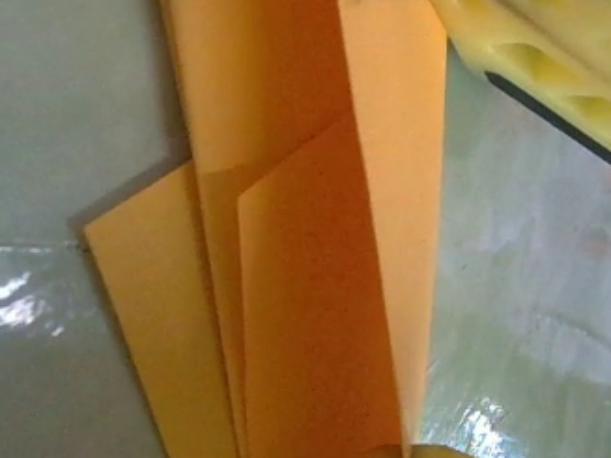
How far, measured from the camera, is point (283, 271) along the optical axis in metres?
0.078

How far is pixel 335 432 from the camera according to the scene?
0.088 meters

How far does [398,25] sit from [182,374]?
0.139 ft

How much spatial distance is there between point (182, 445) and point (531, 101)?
63mm

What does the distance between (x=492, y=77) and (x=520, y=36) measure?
0.020 meters

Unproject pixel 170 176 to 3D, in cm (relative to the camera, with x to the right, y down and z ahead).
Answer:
(-1.1, -0.5, 6.6)

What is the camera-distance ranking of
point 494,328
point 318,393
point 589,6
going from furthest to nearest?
1. point 494,328
2. point 318,393
3. point 589,6

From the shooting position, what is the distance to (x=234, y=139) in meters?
0.069

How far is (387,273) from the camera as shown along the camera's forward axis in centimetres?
8.9

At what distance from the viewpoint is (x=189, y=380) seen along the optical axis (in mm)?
72

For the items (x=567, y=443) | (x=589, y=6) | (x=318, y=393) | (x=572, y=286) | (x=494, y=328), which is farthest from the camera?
(x=567, y=443)

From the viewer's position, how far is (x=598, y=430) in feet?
0.806

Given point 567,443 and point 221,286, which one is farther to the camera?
point 567,443

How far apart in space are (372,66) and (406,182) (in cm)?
1.7

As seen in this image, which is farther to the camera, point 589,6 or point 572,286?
point 572,286

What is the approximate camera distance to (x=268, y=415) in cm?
8.1

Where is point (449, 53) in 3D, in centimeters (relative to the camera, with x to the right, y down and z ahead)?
(2.1, -2.6, 10.5)

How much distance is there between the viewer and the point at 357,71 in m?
0.074

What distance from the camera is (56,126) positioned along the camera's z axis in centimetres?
5.7

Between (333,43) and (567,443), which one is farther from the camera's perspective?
(567,443)

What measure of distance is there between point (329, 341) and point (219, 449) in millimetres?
17

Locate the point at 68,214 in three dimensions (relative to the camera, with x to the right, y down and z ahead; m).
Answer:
(-0.018, -0.001, 0.059)
